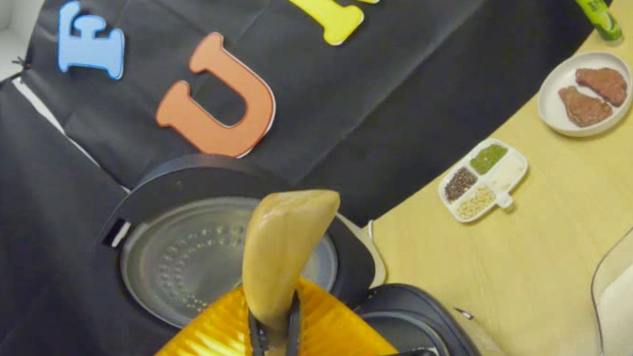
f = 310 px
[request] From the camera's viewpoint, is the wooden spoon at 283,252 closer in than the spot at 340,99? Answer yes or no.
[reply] Yes.
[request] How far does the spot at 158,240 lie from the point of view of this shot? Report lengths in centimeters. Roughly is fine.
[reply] That's 20 centimeters.
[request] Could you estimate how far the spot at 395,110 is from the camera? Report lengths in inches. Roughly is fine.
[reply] It's roughly 27 inches from the lens.
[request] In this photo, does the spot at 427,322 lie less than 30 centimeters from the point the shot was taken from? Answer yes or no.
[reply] Yes.
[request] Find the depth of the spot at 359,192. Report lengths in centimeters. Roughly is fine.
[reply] Somewhere near 80 centimeters.
